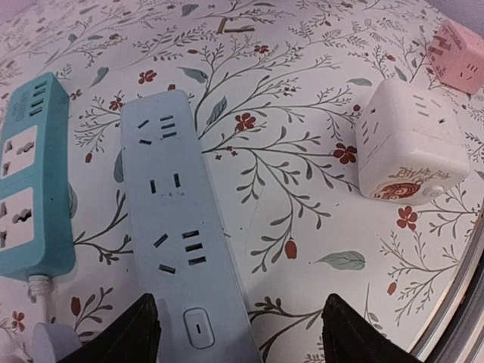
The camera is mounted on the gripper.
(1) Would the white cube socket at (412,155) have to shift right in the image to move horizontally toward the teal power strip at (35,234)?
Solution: No
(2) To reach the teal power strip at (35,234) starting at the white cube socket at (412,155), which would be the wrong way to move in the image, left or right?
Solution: Right
